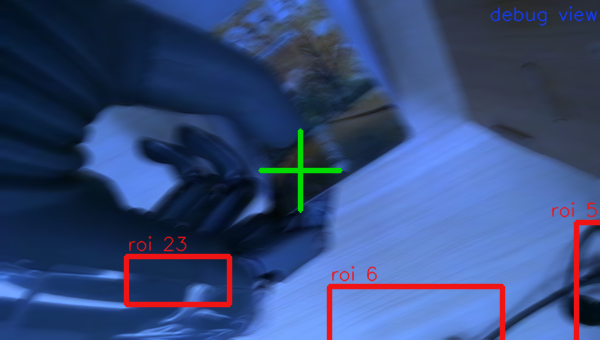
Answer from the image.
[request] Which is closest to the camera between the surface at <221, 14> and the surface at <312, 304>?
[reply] the surface at <221, 14>
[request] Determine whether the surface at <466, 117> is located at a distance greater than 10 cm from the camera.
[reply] yes
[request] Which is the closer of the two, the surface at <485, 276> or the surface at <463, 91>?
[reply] the surface at <463, 91>
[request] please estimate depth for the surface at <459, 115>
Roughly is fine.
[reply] about 19 cm
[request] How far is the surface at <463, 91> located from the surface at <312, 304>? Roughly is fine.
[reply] about 19 cm
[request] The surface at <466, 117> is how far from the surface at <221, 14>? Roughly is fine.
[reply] about 15 cm
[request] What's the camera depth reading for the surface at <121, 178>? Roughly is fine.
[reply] about 19 cm
